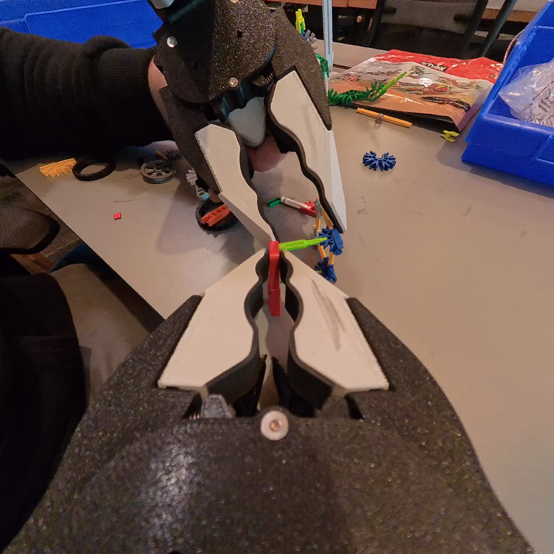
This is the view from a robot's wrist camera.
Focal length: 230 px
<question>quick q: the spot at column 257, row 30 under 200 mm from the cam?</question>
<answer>Yep.</answer>
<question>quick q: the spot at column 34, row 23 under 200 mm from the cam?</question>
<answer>Nope.</answer>
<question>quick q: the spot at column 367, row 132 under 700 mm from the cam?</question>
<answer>Yep.</answer>
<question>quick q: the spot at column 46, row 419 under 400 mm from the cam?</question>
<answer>Yep.</answer>
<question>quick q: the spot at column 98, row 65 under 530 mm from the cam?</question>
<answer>Yep.</answer>
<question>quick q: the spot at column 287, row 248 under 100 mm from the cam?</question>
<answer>Nope.</answer>
